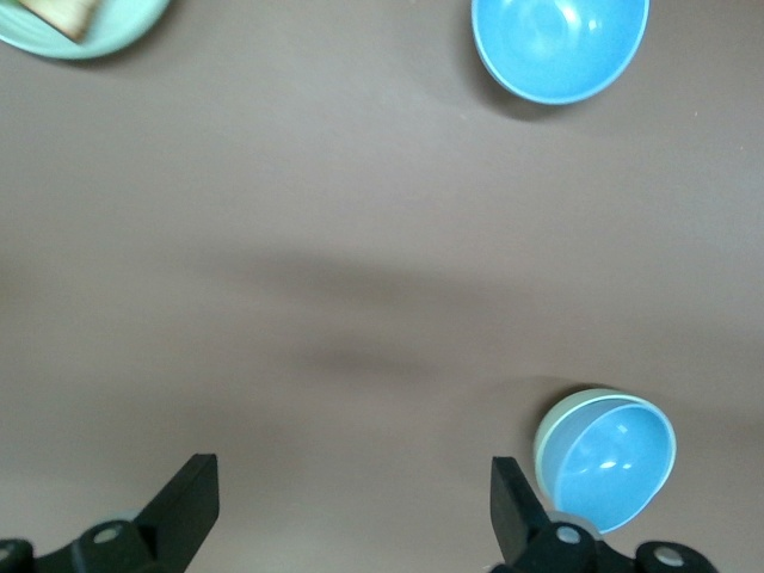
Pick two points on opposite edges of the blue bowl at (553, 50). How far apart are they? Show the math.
Real size ~ 12.1 cm
Opposite edges: (479, 52), (634, 52)
Size in the image = 634 - 479 = 155 px
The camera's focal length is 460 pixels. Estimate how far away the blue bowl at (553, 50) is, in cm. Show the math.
Depth = focal length * real size / size in the image = 460 * 12.1 / 155 = 35.9 cm
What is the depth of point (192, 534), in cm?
13.1
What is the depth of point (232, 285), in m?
0.438
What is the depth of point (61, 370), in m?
0.450
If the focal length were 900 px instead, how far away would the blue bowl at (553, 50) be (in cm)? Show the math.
Depth = focal length * real size / size in the image = 900 * 12.1 / 155 = 70.3 cm
